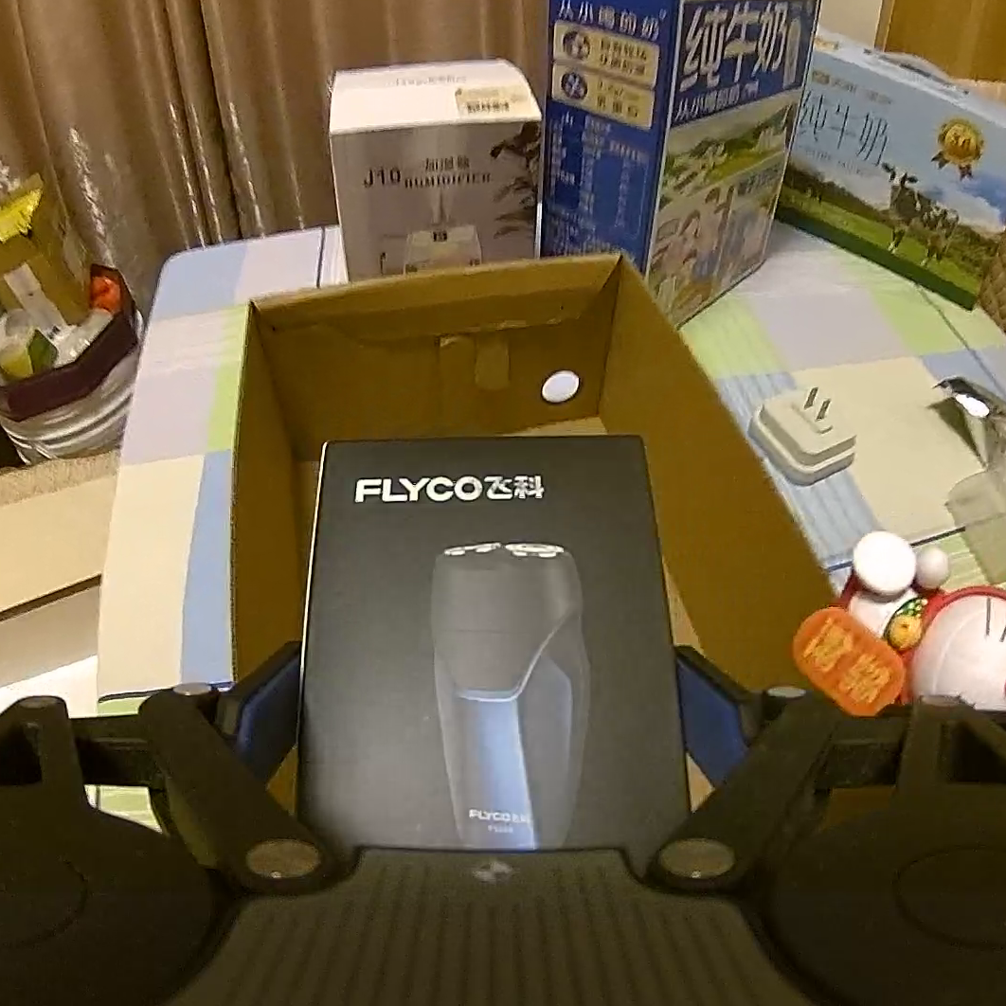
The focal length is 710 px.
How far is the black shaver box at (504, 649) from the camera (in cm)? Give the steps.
Real span ≈ 7.5 cm
Opposite edges: (303, 644), (671, 654)
Apparent span = √((671 - 303)² + (654 - 644)²) = 368 px
Distance = focal length · real span / apparent span = 710 · 7.5 / 368 = 14.5 cm
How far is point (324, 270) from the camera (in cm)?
59.2
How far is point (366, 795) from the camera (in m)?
0.123
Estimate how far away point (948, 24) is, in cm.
55.7
